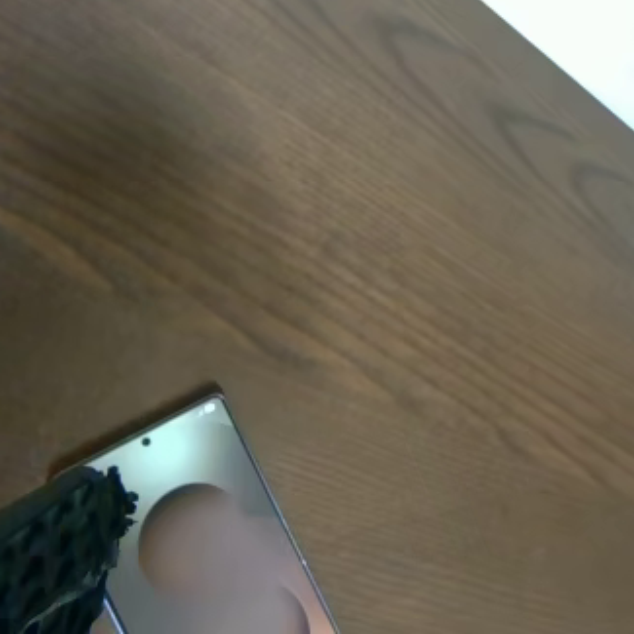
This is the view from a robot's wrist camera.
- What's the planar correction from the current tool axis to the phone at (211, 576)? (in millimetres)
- Left 83 mm, down 156 mm.
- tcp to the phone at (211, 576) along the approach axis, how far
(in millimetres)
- About 113 mm.
